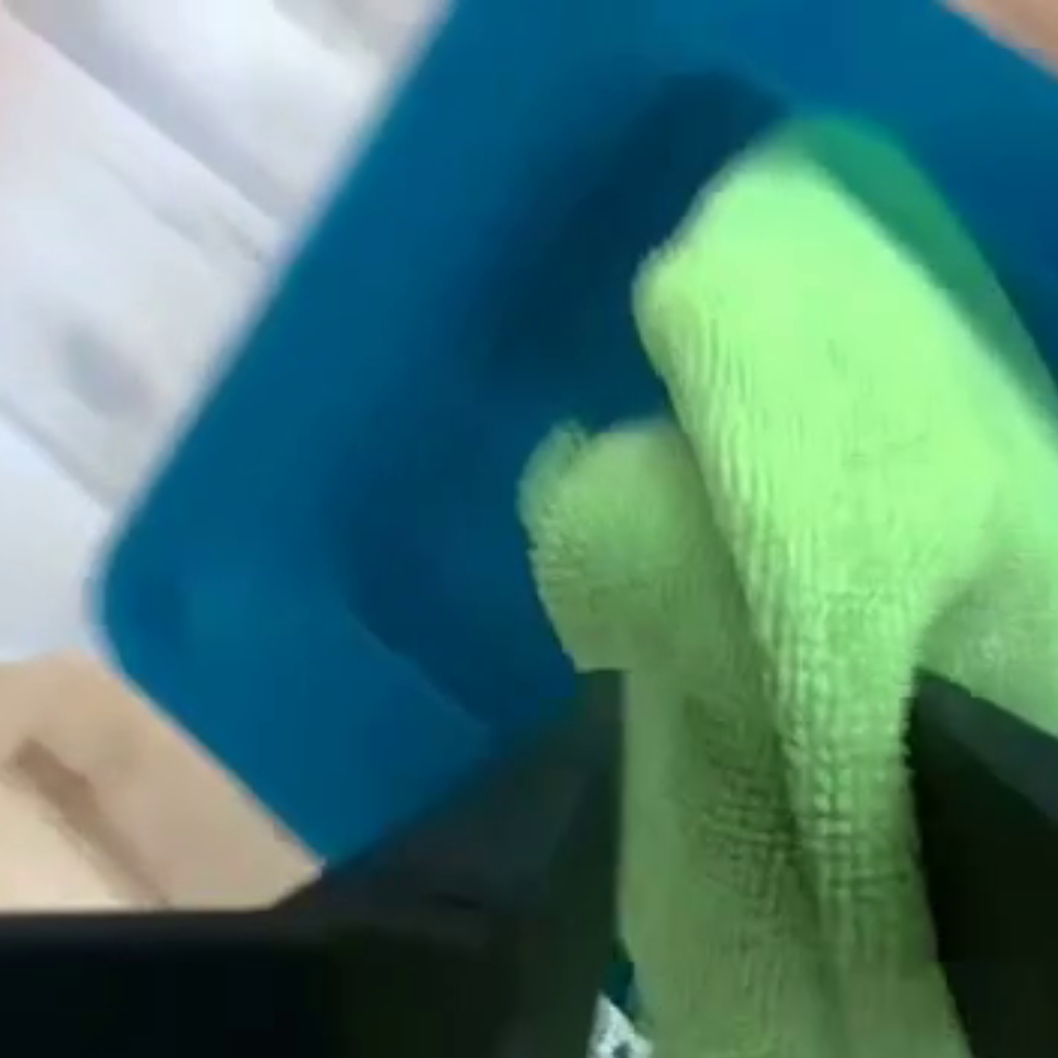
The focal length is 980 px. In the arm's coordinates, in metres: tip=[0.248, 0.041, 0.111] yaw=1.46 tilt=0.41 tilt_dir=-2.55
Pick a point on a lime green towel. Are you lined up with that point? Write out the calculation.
Lime green towel: at (840, 515)
Where the gripper would land: (766, 709)
Error right in the picture ≈ 0.009 m
Error up in the picture ≈ 0.022 m
Picture right, in the arm's axes = (cos(yaw), sin(yaw)) = (cos(1.46), sin(1.46)) = (0.111, 0.994)
Picture up, in the arm's axes = (-sin(yaw), cos(yaw)) = (-0.994, 0.111)
Move = error right * picture right + error up * picture up = 0.009 * (0.111, 0.994) + 0.022 * (-0.994, 0.111) = (-0.021, 0.011) m
New position = tip + move = (0.248, 0.041) + (-0.021, 0.011) = (0.227, 0.052) m
Length of the move = sqrt((-0.021)^2 + 0.011^2) = 0.024 m
Lined up (within 0.02 m)? 0.024 >= 0.02, so no
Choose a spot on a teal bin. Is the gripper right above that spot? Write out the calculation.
Teal bin: at (299, 515)
Where the gripper would land: (766, 709)
Error right in the picture ≈ -0.131 m
Error up in the picture ≈ 0.019 m
Picture right, in the arm's axes = (cos(yaw), sin(yaw)) = (cos(1.46), sin(1.46)) = (0.111, 0.994)
Picture up, in the arm's axes = (-sin(yaw), cos(yaw)) = (-0.994, 0.111)
Move = error right * picture right + error up * picture up = -0.131 * (0.111, 0.994) + 0.019 * (-0.994, 0.111) = (-0.033, -0.128) m
New position = tip + move = (0.248, 0.041) + (-0.033, -0.128) = (0.215, -0.087) m
Length of the move = sqrt((-0.033)^2 + (-0.128)^2) = 0.132 m
Lined up (within 0.02 m)? 0.132 >= 0.02, so no
